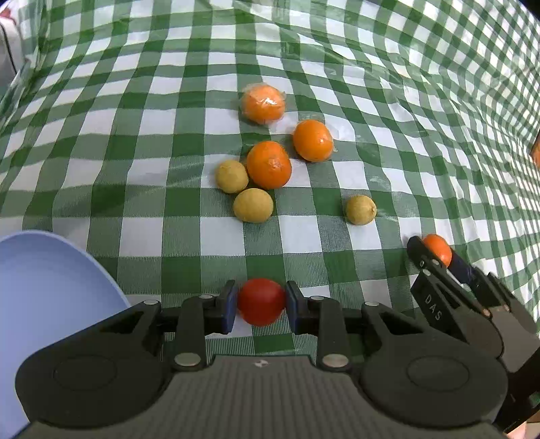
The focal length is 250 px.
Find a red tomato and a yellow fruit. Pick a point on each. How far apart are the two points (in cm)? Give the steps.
Red tomato: pixel (261, 298), depth ≈ 13.6 cm
Yellow fruit: pixel (253, 205), depth ≈ 17.8 cm
Difference across the image ≈ 5.5 cm
Depth difference = 17.8 − 13.6 = 4.2 cm
Total distance = √(difference across the image² + depth difference²) = √(5.5² + 4.2²) = 6.9 cm
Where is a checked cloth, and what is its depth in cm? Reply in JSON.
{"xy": [120, 118], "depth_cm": 19.2}
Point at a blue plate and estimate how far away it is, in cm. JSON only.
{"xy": [55, 290], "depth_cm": 12.3}
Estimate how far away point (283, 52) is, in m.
0.277
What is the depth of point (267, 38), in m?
0.270
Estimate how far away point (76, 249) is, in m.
0.125
